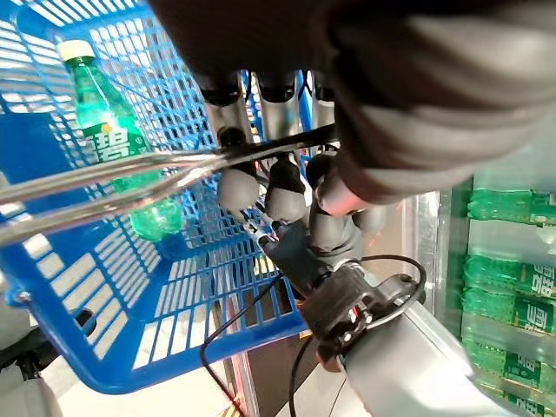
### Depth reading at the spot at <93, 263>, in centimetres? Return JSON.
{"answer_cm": 29.3}

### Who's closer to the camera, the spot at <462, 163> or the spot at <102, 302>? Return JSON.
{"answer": "spot at <462, 163>"}

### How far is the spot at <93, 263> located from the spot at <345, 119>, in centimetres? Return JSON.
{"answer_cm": 32.1}

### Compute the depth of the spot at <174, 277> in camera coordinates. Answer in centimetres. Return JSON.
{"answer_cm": 41.8}

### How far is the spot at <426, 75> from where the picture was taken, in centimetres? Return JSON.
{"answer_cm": 4.9}

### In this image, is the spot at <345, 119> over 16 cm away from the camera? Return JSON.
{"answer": false}

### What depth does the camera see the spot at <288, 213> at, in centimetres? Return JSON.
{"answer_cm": 13.7}

